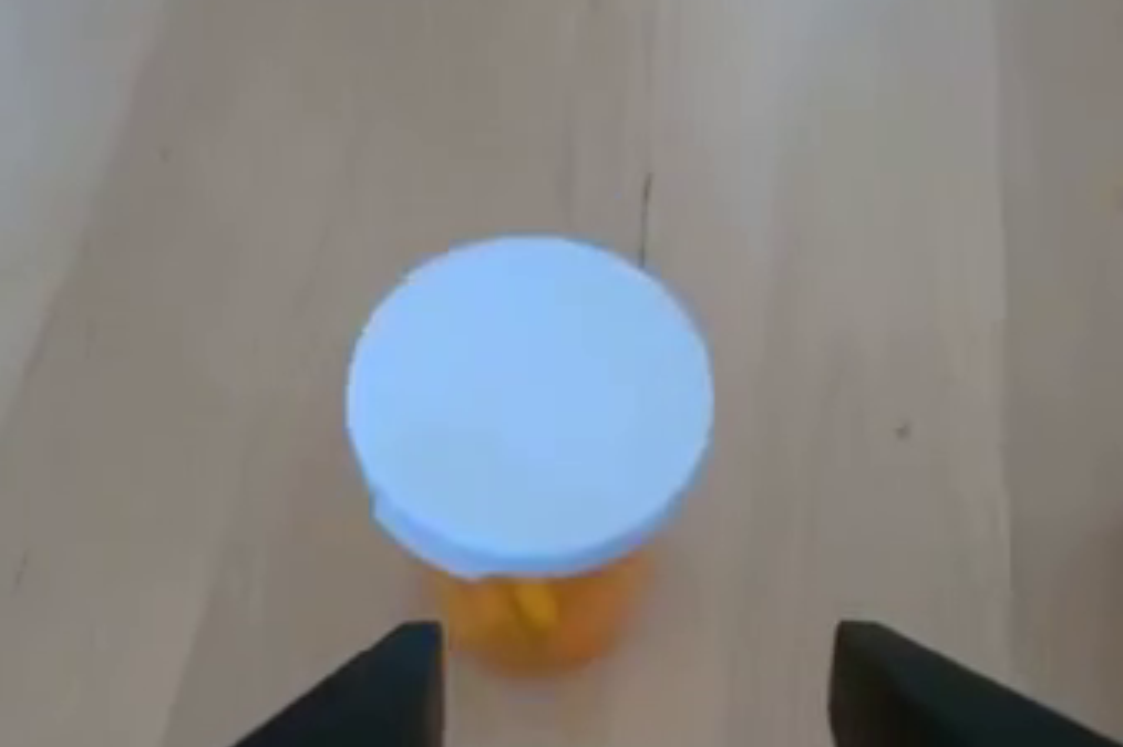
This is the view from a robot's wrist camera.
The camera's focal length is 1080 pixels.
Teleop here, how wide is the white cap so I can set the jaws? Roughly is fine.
0.04 m

